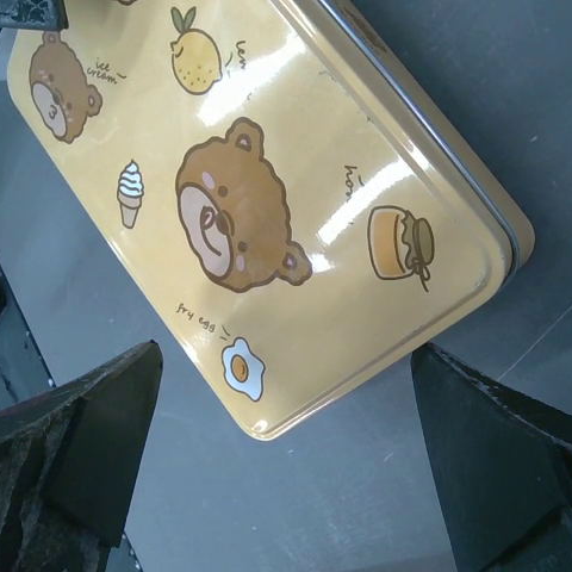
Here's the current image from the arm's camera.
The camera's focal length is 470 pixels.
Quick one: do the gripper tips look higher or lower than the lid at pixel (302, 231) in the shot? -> The gripper tips are lower in the shot.
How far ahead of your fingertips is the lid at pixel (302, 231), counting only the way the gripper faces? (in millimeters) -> That'd be 24 mm.
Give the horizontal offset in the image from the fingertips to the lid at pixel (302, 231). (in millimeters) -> About 5 mm to the right, I think.
